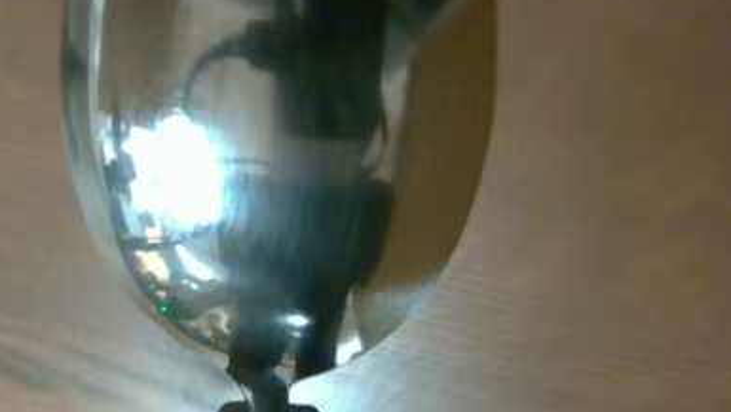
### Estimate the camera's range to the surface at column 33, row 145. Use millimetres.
137 millimetres.

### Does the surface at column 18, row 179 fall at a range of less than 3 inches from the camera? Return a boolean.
false

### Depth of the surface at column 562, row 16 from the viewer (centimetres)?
Depth: 15.5 centimetres.

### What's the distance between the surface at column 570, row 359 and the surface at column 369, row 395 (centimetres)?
Best guess: 6.5 centimetres.

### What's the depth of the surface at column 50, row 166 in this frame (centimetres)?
It's roughly 14.0 centimetres from the lens.

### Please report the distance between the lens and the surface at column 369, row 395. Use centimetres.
Depth: 19.4 centimetres.

